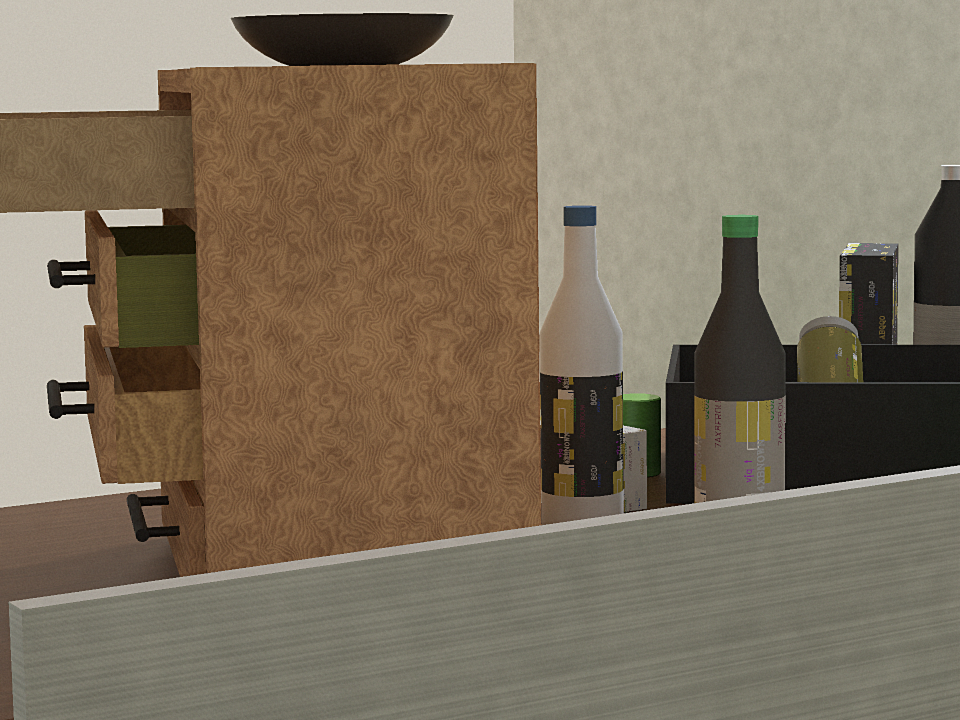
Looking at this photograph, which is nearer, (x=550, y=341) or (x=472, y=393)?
(x=472, y=393)

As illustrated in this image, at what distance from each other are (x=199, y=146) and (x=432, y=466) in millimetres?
297

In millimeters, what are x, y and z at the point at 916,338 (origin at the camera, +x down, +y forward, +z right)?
(-25, 2435, 501)

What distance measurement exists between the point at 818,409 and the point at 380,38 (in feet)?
2.119

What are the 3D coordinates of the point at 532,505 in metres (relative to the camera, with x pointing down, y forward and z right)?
(0.112, 1.632, 0.040)

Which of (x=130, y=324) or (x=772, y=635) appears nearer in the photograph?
(x=772, y=635)

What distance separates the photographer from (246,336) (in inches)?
61.76

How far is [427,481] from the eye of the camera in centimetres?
161.2

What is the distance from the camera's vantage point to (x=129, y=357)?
75.14 inches

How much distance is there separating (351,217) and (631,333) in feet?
18.957

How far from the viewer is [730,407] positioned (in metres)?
1.757

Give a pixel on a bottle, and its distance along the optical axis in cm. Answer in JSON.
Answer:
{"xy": [739, 381], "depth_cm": 175.3}

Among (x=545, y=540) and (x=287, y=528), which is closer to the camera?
(x=545, y=540)

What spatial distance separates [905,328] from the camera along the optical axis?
6411 millimetres

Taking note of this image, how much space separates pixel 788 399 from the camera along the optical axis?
2063mm

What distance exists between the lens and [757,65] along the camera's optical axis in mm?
6761

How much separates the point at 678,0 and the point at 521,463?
5.553 m

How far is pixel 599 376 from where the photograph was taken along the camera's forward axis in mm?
1914
